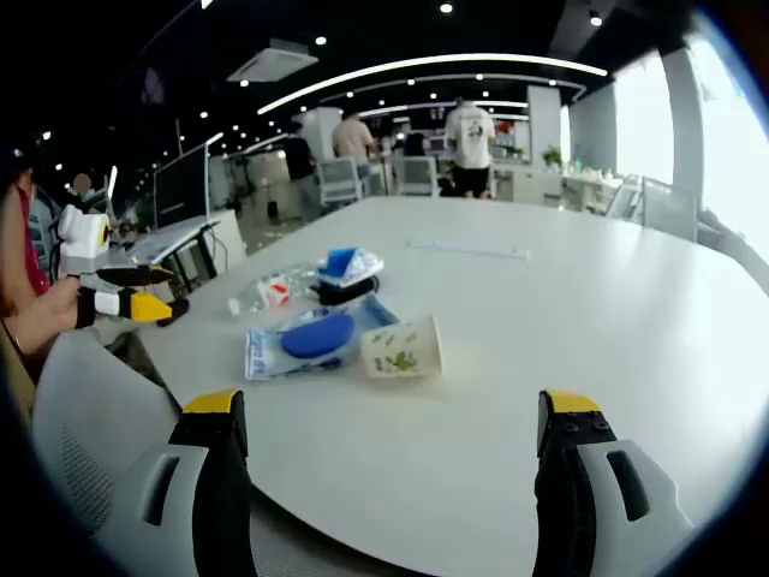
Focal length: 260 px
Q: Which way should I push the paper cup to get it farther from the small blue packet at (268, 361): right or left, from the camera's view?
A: right
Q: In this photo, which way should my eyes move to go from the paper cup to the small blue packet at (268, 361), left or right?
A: left
